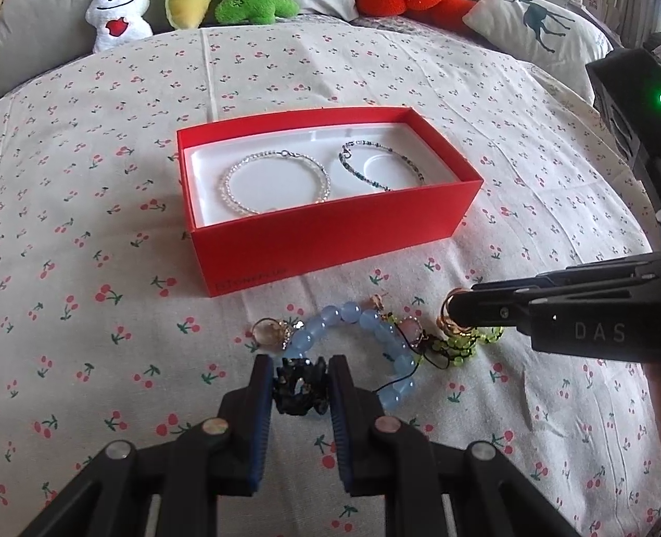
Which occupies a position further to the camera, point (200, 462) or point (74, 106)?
point (74, 106)

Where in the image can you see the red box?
[333, 249]

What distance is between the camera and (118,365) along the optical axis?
13.5 cm

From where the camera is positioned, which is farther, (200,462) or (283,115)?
(283,115)

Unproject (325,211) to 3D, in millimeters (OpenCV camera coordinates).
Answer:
(-2, -28, 153)

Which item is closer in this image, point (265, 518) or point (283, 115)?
point (265, 518)

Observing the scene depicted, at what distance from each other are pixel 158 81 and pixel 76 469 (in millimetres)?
385

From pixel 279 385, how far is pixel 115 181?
21.9 cm

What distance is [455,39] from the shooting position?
0.60 m

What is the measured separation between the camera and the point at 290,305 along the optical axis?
0.18 m

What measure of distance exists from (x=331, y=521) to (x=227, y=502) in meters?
0.05

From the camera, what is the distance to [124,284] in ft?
0.53

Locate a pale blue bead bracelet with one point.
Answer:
[365,319]

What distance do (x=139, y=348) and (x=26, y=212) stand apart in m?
0.20

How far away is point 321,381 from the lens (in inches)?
4.45

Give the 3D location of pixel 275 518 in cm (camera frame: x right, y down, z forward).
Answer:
(-2.1, 10.9, 10.7)

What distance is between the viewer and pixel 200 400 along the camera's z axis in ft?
0.45

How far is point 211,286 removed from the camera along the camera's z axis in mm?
164

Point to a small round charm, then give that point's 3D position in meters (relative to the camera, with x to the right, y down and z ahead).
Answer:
(268, 330), at (-0.033, 0.033, 0.166)

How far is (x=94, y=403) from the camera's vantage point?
0.12 metres
